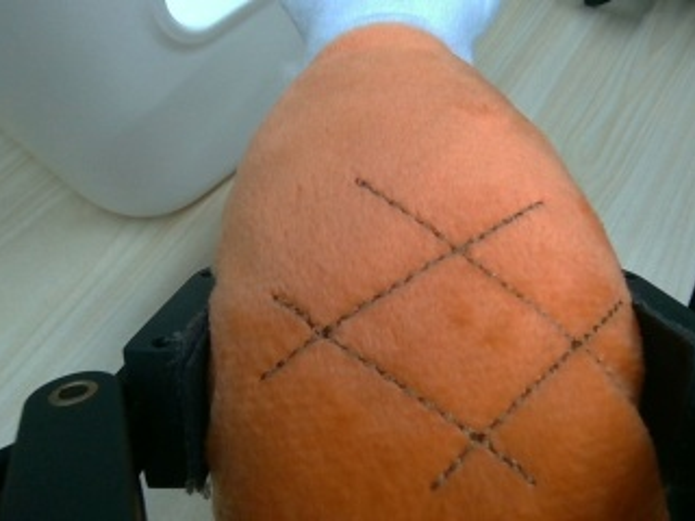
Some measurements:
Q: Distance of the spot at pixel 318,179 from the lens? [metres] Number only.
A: 0.069
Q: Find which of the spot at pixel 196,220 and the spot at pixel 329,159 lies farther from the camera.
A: spot at pixel 196,220
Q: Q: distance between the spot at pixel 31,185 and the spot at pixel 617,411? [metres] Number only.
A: 0.240
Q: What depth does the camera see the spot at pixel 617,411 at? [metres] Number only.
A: 0.060
